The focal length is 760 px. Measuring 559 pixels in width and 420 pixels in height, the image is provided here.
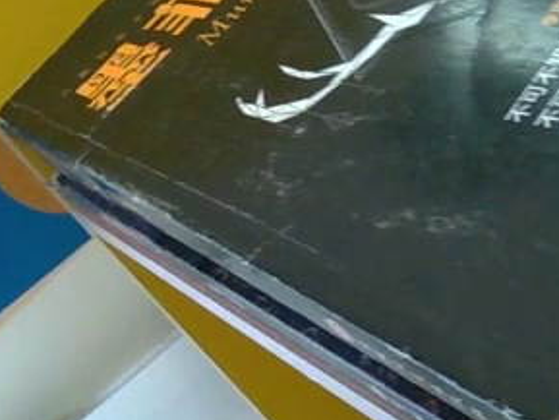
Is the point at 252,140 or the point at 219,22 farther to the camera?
the point at 219,22

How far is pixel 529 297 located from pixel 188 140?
0.095 metres

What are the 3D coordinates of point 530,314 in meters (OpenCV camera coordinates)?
(0.033, 0.014, 0.101)

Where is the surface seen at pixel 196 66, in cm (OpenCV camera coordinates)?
(-2.1, -3.7, 19.5)

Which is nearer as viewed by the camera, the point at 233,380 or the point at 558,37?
the point at 558,37

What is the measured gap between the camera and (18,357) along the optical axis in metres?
0.824

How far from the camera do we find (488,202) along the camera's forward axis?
0.380ft

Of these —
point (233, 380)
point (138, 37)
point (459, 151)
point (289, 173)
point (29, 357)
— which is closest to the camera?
point (459, 151)

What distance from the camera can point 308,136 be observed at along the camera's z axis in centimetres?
15.1

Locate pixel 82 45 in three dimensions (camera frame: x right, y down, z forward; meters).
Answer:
(-0.063, -0.052, 0.243)

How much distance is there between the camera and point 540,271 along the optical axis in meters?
0.104

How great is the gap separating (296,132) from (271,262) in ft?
0.107

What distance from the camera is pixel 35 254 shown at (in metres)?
0.786

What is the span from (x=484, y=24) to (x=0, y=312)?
2.433 feet

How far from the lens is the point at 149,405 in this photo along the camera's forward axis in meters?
0.783

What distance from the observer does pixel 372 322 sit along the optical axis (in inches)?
4.47

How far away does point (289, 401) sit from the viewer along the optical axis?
0.367 meters

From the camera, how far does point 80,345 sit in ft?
2.805

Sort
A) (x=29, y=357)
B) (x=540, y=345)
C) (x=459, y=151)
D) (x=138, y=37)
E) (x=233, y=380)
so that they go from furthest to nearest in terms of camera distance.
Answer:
1. (x=29, y=357)
2. (x=233, y=380)
3. (x=138, y=37)
4. (x=459, y=151)
5. (x=540, y=345)

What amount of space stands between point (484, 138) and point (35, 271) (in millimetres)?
732

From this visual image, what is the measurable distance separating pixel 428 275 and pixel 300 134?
50 mm
